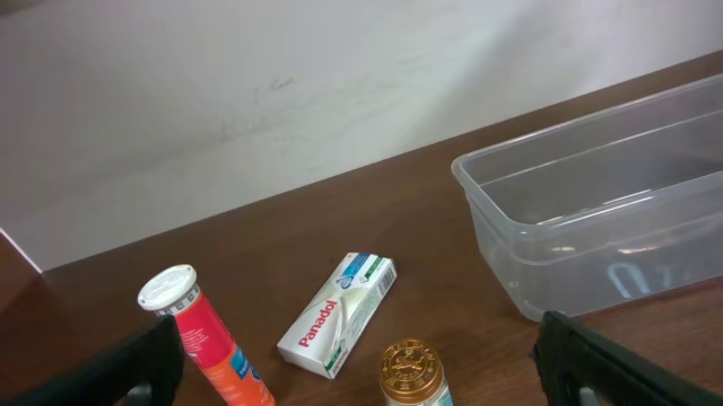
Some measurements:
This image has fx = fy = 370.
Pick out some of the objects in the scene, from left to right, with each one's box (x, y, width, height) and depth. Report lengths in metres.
- red tube with white cap: [138, 265, 137, 141]; 0.195 m
- white Panadol box: [277, 253, 120, 126]; 0.293 m
- small bottle with gold cap: [380, 338, 73, 68]; 0.210 m
- clear plastic bin: [452, 76, 271, 244]; 0.221 m

